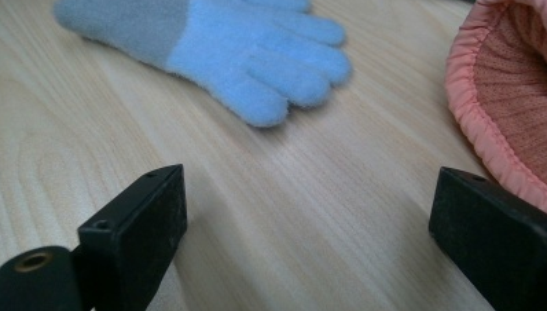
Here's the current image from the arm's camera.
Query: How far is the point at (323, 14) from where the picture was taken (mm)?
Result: 155 millimetres.
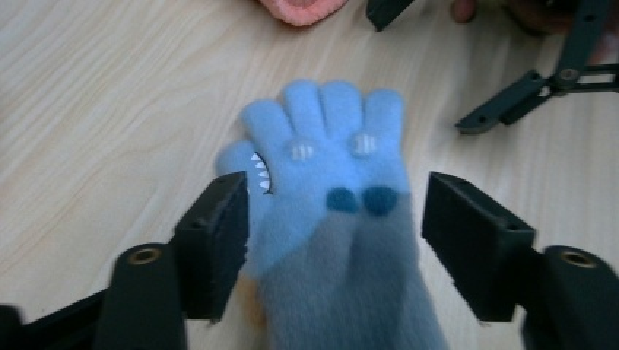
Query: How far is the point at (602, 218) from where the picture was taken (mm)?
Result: 160 millimetres.
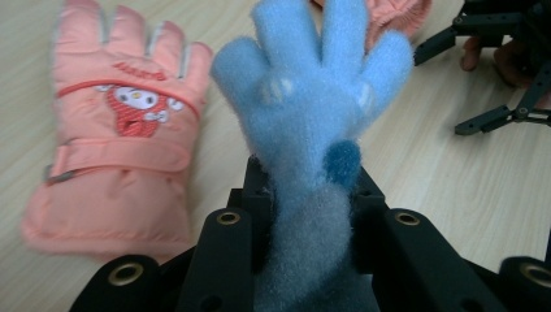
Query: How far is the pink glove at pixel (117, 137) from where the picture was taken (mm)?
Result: 171 millimetres.
